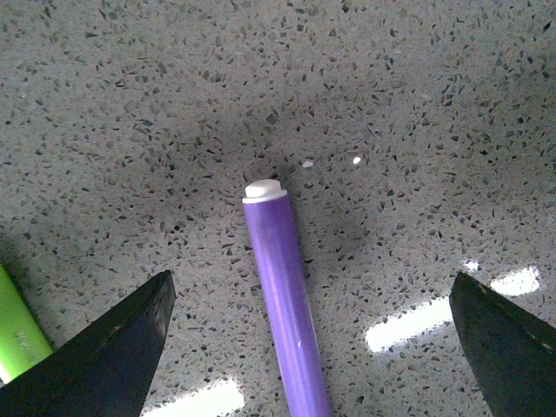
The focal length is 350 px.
Operator: So how far away from us is the purple pen @ (x=285, y=295) in this picture?
Robot: Relative to the camera, the purple pen @ (x=285, y=295) sits at a depth of 119 millimetres.
Operator: Tell me the distance between the camera and pixel (x=391, y=318).
Robot: In camera coordinates, pixel (x=391, y=318) has a depth of 134 millimetres.
Operator: How far is the purple pen @ (x=285, y=295) located from pixel (x=295, y=128)?
Robot: A string stretched from the purple pen @ (x=285, y=295) to pixel (x=295, y=128) would measure 58 millimetres.
Operator: What is the distance between pixel (x=528, y=104) and pixel (x=452, y=235), measured point to point?
Robot: Going straight from pixel (x=528, y=104) to pixel (x=452, y=235) covers 55 millimetres.
Operator: Estimate depth: pixel (x=96, y=102).
Robot: The camera depth at pixel (x=96, y=102) is 118 millimetres.
Operator: What is the distance between pixel (x=96, y=102) and pixel (x=141, y=26), measured point to point?
Robot: As the crow flies, pixel (x=96, y=102) to pixel (x=141, y=26) is 30 millimetres.
Operator: Can you tell how far pixel (x=452, y=235) is from the camera?
Robot: The image puts pixel (x=452, y=235) at a depth of 131 millimetres.
